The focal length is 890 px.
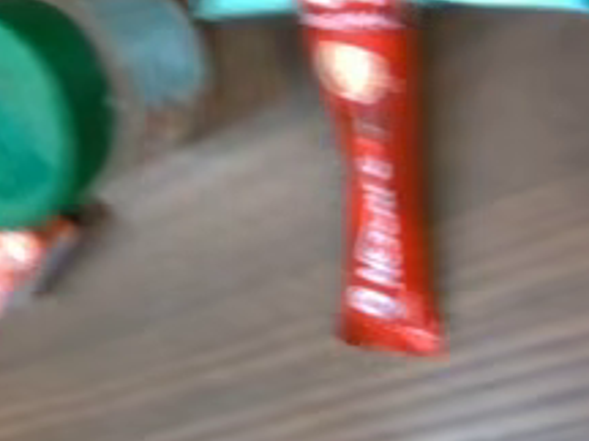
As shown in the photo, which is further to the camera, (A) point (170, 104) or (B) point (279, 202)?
(B) point (279, 202)

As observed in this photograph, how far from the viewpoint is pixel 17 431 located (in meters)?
0.401

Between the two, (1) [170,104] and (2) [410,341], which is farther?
(2) [410,341]

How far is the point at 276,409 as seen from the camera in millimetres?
337

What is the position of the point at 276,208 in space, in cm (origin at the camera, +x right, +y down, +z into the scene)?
(-0.7, -0.4, 30.7)

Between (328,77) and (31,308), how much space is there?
19.1cm

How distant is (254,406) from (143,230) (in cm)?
7.9

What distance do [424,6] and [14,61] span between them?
0.120 metres

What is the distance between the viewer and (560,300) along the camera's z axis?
282 millimetres

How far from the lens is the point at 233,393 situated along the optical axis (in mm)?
343

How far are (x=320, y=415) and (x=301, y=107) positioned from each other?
0.114 metres

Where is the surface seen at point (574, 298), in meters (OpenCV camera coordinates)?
(0.080, 0.022, 0.280)

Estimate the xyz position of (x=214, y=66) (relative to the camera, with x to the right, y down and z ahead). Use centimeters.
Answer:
(-2.8, -5.2, 29.7)

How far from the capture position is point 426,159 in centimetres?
28.1

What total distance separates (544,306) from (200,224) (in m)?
0.116

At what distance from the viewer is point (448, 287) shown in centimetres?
29.4

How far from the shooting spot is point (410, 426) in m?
0.317

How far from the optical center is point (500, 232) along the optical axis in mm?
281

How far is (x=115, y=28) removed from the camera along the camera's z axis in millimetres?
251

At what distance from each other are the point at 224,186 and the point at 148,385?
0.098 meters
